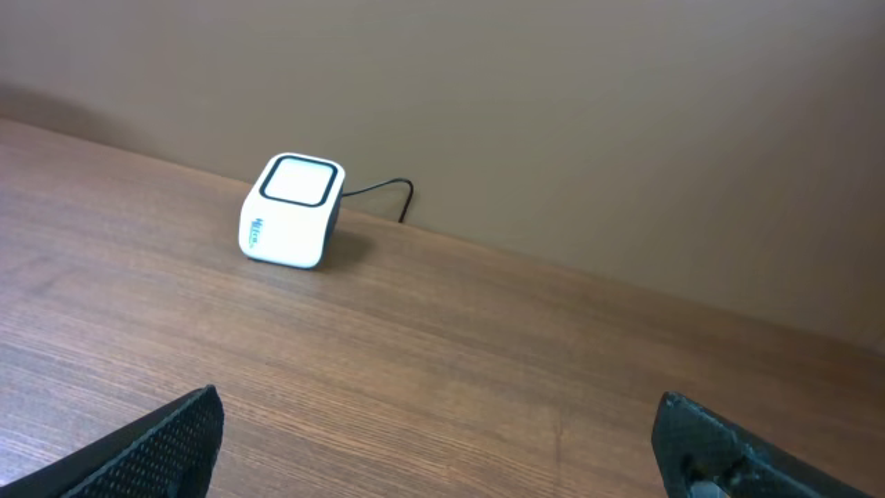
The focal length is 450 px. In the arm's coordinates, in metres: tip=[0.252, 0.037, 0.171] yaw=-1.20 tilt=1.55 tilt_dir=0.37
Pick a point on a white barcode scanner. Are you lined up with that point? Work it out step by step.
White barcode scanner: pixel (293, 199)
Spot straight below the gripper: below the picture
Offset right in the picture: about -0.133 m
Offset up in the picture: about 0.375 m
Picture right, in the arm's axes = (cos(yaw), sin(yaw)) = (cos(-1.20), sin(-1.20)) = (0.362, -0.932)
Picture up, in the arm's axes = (-sin(yaw), cos(yaw)) = (0.932, 0.362)
Move = offset right * picture right + offset up * picture up = -0.133 * (0.362, -0.932) + 0.375 * (0.932, 0.362) = (0.301, 0.260) m
New position = tip + move = (0.252, 0.037) + (0.301, 0.260) = (0.553, 0.297) m
Distance to move = sqrt(0.301^2 + 0.260^2) = 0.398 m
Lined up (within 0.02 m)? 0.398 >= 0.02, so no
